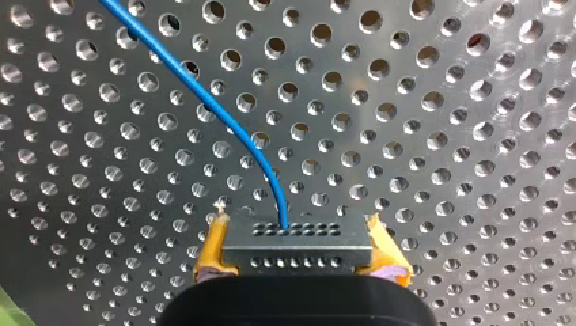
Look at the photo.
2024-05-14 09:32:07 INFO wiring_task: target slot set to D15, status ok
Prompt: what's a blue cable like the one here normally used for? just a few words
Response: carrying power or signals

Prompt: which one closer to camera, the point at (264, 107) or the spot at (298, 235)?
Response: spot at (298, 235)

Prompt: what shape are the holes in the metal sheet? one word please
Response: round

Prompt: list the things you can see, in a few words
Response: perforated metal sheet, blue cable, metal block with holes, yellow-orange pieces, black rounded part

Prompt: Depth ordering question: the point at (87, 250) in front of the point at (492, 170) relative to the camera? Reply YES or NO.
Response: NO

Prompt: Give me the depth of the point at (158, 215). Report lengths in cm.
Response: 23.1

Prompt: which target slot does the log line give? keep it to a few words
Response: D15

